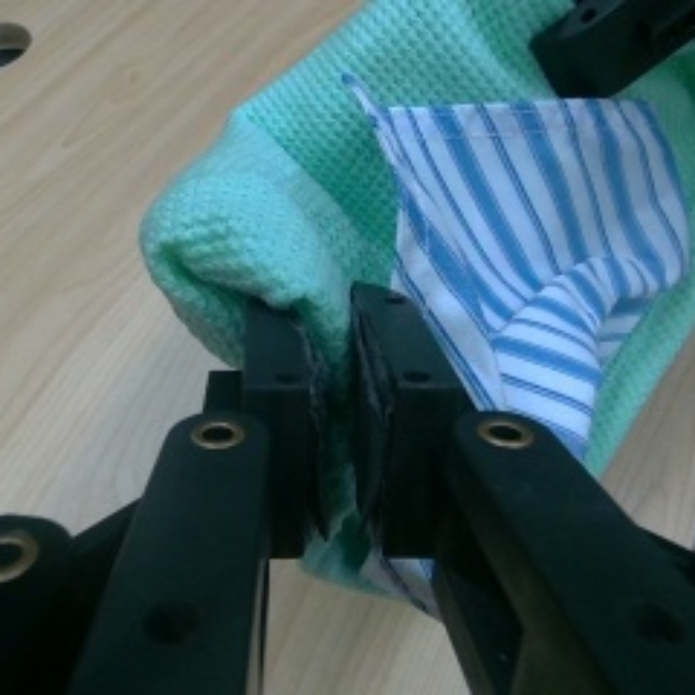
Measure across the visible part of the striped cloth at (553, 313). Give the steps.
Physical size ≈ 7.0 cm
Endpoints: (506, 105), (585, 449)
Size in the image = sqrt((585 - 506)^2 + (449 - 105)^2) = 353 px
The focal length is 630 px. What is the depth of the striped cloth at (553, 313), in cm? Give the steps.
Distance = focal length * physical size / size in the image = 630 * 7.0 / 353 = 12.5 cm
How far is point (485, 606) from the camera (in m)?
0.073
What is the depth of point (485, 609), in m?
0.073
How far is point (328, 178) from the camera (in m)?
0.134
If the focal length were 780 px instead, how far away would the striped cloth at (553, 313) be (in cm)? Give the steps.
Distance = focal length * physical size / size in the image = 780 * 7.0 / 353 = 15.5 cm
